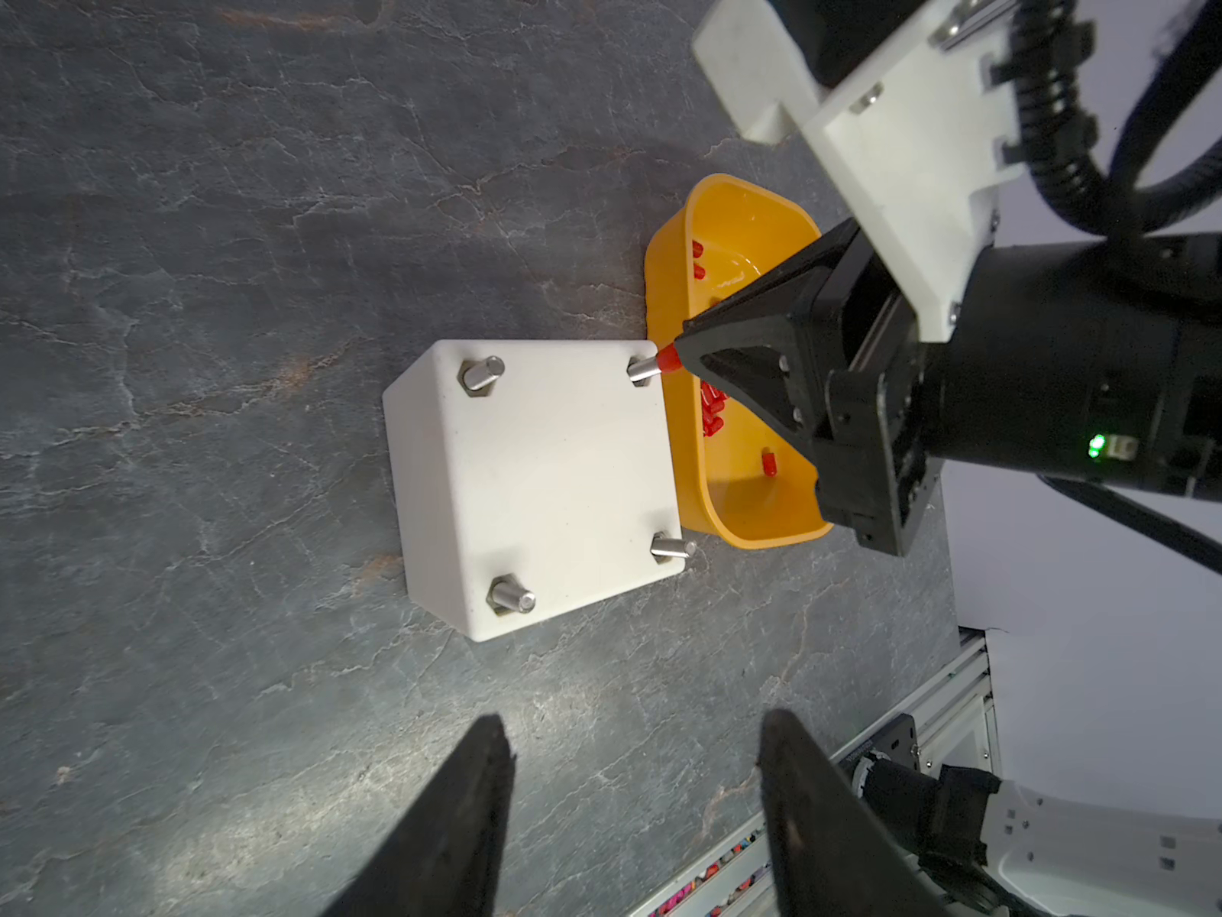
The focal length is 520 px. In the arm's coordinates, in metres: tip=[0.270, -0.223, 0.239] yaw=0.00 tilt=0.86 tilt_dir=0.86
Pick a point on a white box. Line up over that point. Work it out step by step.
White box: at (535, 482)
Going straight down, the gripper lands at: (374, 607)
Gap right in the picture ≈ 0.034 m
Gap up in the picture ≈ 0.054 m
Picture right, in the arm's axes = (cos(yaw), sin(yaw)) = (cos(0.00), sin(0.00)) = (1.000, 0.000)
Picture up, in the arm's axes = (-sin(yaw), cos(yaw)) = (0.000, 1.000)
Move = gap right × picture right + gap up × picture up = 0.034 × (1.000, 0.000) + 0.054 × (0.000, 1.000) = (0.034, 0.054) m
Goal = tip + move = (0.270, -0.223) + (0.034, 0.054) = (0.304, -0.169) m
Length of the move = √(0.034² + 0.054²) = 0.064 m
Lined up to begin with (within 0.02 m)? 0.064 ≥ 0.02, so no
